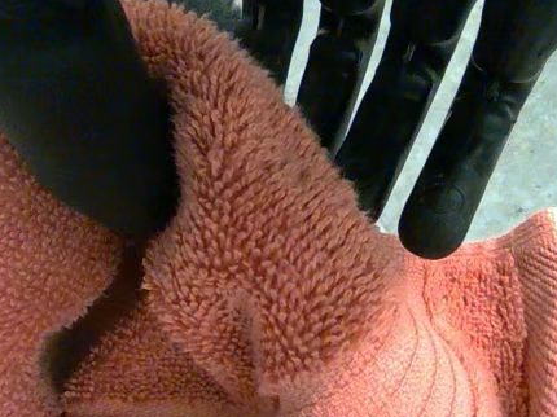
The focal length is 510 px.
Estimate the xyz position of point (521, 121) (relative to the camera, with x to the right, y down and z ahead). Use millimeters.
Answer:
(299, -107, 636)

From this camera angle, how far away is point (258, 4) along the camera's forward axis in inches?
5.55

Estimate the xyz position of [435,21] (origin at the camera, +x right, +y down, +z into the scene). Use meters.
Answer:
(0.037, -0.044, 0.124)

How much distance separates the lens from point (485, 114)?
0.12 metres

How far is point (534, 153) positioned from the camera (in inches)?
24.66

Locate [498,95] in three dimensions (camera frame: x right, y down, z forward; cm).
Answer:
(5.0, -2.6, 11.8)

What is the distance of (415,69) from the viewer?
131mm

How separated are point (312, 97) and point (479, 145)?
0.05 metres

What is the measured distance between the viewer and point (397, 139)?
13.1cm

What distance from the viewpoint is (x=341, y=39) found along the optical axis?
0.462ft

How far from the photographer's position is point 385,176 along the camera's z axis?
13.1 centimetres

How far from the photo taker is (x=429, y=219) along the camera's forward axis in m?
0.12

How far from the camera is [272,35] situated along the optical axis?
0.474ft
